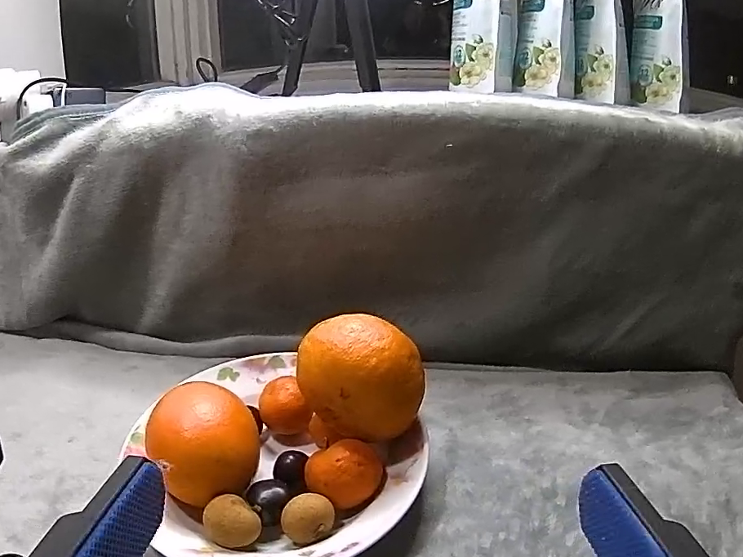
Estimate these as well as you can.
Question: Could a parallel gripper set to 6 inches close around the large orange at (358, 367)?
(1) No
(2) Yes
Answer: 2

Question: What depth would a depth sensor at the camera report for the flowered plate?
(1) 8.7 inches
(2) 14.5 inches
Answer: 1

Question: Estimate the camera's range to the grey blanket at (208, 220).
(1) 23.0 inches
(2) 5.0 inches
(3) 13.8 inches
(4) 8.3 inches
Answer: 3

